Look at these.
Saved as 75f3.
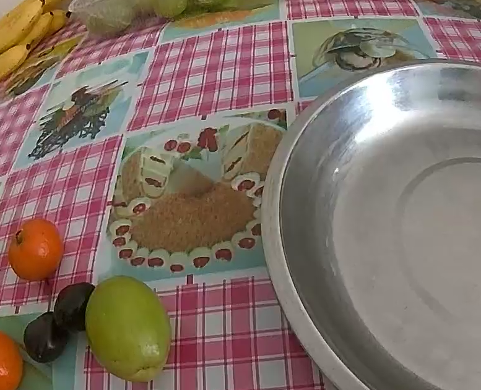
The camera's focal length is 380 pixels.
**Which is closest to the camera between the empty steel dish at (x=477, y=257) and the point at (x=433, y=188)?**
Of the empty steel dish at (x=477, y=257) and the point at (x=433, y=188), the lower depth value goes to the empty steel dish at (x=477, y=257).

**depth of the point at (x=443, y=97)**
The estimated depth of the point at (x=443, y=97) from the camera is 21.1 cm.

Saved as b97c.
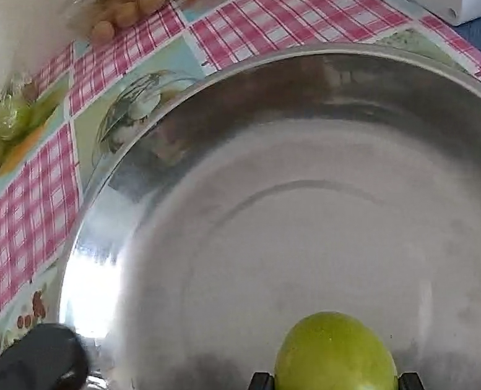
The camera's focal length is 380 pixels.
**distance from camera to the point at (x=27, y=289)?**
The point at (x=27, y=289) has a depth from the camera of 24.0 cm.

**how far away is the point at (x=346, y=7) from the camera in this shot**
From the lens, the point at (x=346, y=7) is about 23.1 cm away.

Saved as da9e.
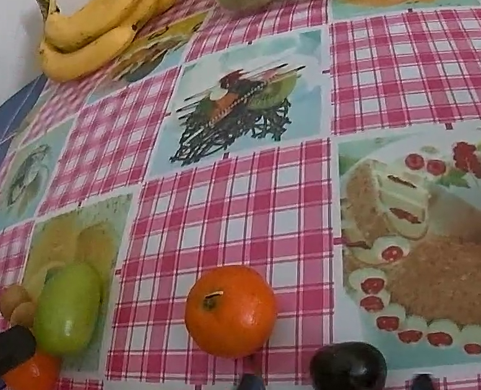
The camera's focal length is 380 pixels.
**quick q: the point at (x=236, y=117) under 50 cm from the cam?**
Yep.

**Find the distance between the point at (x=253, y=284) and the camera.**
From the lens, the point at (x=253, y=284) is about 13.8 cm away.

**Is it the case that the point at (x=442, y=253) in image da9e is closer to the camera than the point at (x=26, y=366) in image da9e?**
Yep.

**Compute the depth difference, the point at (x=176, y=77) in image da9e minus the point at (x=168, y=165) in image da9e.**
Subtracting the depth of the point at (x=168, y=165) in image da9e from that of the point at (x=176, y=77) in image da9e gives 6.3 cm.

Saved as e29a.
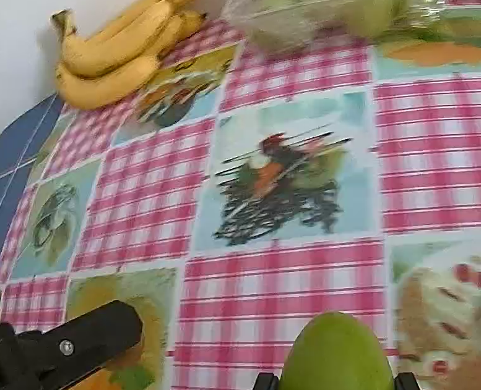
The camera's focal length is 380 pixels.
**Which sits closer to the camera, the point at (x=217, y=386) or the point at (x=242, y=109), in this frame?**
Of the point at (x=217, y=386) and the point at (x=242, y=109), the one in front from the camera's view is the point at (x=217, y=386).

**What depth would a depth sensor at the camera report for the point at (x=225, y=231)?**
From the viewpoint of this photo, the point at (x=225, y=231) is 23.8 cm away.

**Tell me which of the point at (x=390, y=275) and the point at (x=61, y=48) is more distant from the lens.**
Given the point at (x=390, y=275) and the point at (x=61, y=48), the farther one from the lens is the point at (x=61, y=48).

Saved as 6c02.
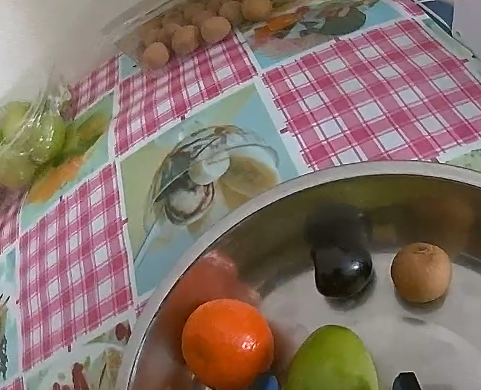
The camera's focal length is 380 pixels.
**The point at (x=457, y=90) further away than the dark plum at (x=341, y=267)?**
Yep.

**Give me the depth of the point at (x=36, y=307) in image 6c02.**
The photo places the point at (x=36, y=307) in image 6c02 at a depth of 25.1 cm.

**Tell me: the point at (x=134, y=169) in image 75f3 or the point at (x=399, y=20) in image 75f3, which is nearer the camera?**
Looking at the point at (x=134, y=169) in image 75f3 and the point at (x=399, y=20) in image 75f3, what sits nearer the lens is the point at (x=134, y=169) in image 75f3.

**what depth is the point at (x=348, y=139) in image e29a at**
In camera coordinates, the point at (x=348, y=139) in image e29a has a depth of 23.6 cm.

